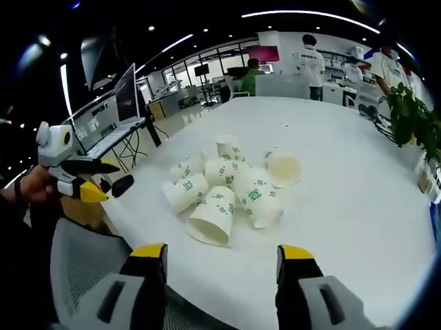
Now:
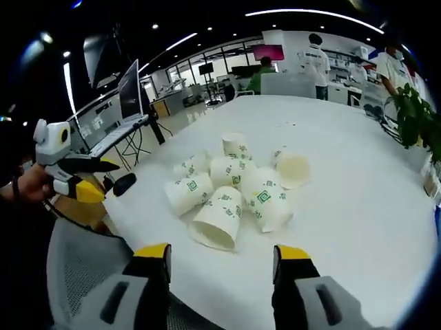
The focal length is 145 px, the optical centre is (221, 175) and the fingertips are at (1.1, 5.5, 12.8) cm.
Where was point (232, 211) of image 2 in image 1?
[225, 208]
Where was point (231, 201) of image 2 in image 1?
[224, 199]
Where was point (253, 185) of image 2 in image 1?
[245, 184]
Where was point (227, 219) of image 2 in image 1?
[221, 216]
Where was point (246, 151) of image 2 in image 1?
[239, 152]
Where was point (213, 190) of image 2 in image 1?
[208, 189]
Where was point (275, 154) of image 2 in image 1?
[267, 154]
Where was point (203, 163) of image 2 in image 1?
[198, 164]
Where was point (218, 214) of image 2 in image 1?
[213, 211]
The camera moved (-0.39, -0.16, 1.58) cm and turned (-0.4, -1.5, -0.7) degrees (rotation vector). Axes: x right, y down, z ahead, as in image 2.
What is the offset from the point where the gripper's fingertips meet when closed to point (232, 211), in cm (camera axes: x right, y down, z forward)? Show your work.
In image 1: (225, 208)
Lens distortion: small
With the camera's turn undone = (225, 208) rotated by (0.4, 1.5, 0.7) degrees = (228, 207)
Disparity in x = 228 − 232 = -4 px, too small to triangulate
Estimated depth ≈ 19.8 cm
Right of the camera = (x − centre x) × depth ÷ focal length = (232 − 221) × 19.8 ÷ 145 = 1.5 cm
Down from the camera = (y − centre y) × depth ÷ focal length = (211 − 175) × 19.8 ÷ 145 = 4.9 cm
From the fingertips = (right, down, depth) − fingertips = (1.5, 4.9, 19.8) − (1.1, 5.5, 12.8) = (0.4, -0.6, 7.0) cm
If I closed now, would that point be between the fingertips? no
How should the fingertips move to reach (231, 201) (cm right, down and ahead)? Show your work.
In image 1: (224, 199)
Lens distortion: small
With the camera's turn undone = (224, 199) rotated by (0.4, 1.5, 0.7) degrees = (228, 198)
Disparity in x = 228 − 231 = -3 px, too small to triangulate
Estimated depth ≈ 21.0 cm
Right of the camera ≈ 1.6 cm
Down from the camera ≈ 3.8 cm
From the fingertips = (right, down, depth) − fingertips = (1.6, 3.8, 21.0) − (1.1, 5.5, 12.8) = (0.5, -1.7, 8.2) cm
If I closed now, would that point be between the fingertips? no
